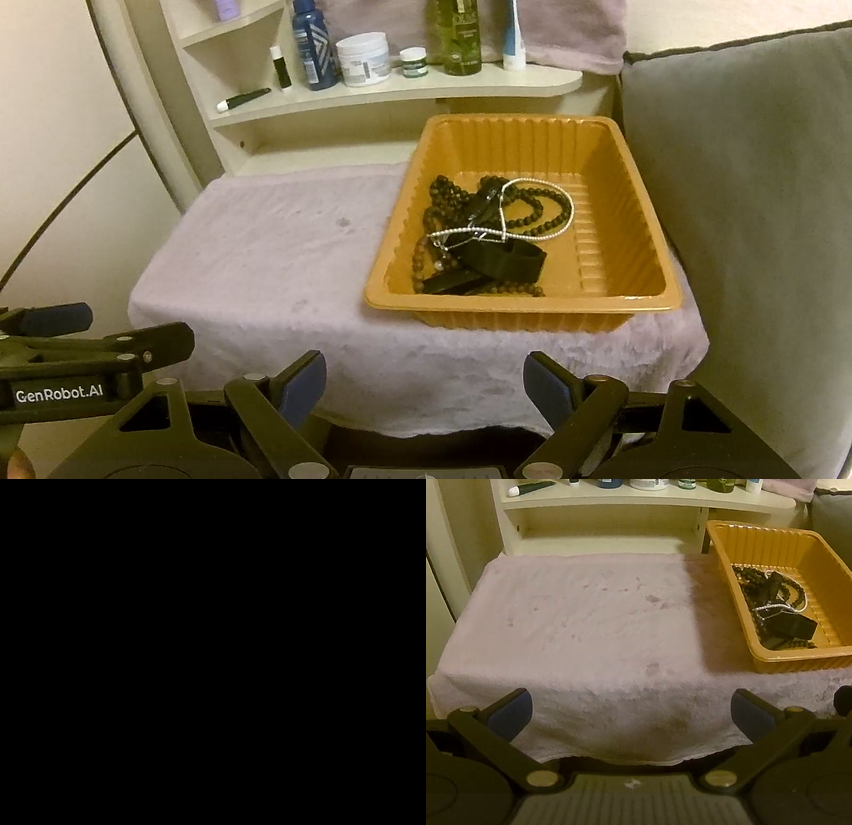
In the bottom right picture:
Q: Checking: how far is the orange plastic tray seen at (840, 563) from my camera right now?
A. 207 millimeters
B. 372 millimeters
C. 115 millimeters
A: B
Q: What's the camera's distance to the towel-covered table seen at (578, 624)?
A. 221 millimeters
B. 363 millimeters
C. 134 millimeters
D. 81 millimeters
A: B
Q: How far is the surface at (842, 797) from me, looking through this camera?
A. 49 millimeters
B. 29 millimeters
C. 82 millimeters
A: A
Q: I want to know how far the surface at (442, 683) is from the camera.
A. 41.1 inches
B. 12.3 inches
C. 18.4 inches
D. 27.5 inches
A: B
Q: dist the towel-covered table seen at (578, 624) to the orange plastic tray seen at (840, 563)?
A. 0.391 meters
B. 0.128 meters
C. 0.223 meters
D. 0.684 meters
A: A
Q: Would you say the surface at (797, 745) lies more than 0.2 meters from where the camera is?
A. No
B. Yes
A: A
